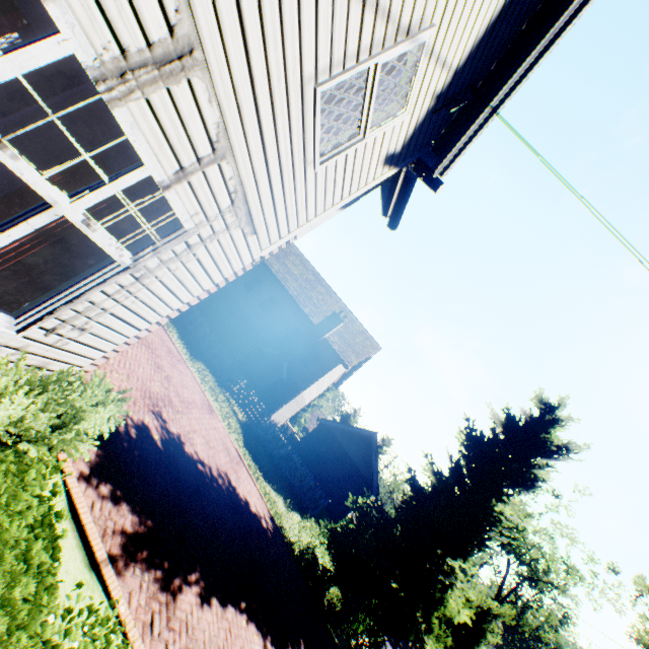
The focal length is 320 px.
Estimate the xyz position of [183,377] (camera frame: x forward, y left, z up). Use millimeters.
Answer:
(12750, 5558, -2092)

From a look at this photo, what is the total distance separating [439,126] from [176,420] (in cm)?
950

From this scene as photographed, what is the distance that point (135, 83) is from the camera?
217 cm

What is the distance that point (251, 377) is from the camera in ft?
70.2

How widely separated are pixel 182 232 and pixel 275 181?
1.22m

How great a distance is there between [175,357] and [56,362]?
10.3 m

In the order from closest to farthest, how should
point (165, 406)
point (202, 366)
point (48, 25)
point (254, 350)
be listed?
point (48, 25), point (165, 406), point (202, 366), point (254, 350)

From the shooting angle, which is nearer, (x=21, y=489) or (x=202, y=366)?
(x=21, y=489)

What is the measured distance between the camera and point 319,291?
90.5 ft

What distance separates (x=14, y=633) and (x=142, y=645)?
6.66ft

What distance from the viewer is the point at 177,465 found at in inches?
305

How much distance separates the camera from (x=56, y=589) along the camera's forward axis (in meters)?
3.01

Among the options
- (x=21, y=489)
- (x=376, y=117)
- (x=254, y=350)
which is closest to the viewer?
(x=21, y=489)

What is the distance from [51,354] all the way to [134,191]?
2134 millimetres

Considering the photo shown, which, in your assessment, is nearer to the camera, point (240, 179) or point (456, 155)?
point (240, 179)

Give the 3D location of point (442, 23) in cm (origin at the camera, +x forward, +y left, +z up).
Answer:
(351, -128, 325)

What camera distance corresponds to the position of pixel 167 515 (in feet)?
20.3

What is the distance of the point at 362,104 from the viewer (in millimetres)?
3768

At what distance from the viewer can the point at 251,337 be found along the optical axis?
22844 mm

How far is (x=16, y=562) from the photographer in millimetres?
2740

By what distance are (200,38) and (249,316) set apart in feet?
71.1

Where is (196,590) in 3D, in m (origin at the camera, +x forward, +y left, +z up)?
(5.71, 2.26, -4.69)

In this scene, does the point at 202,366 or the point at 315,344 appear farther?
the point at 315,344
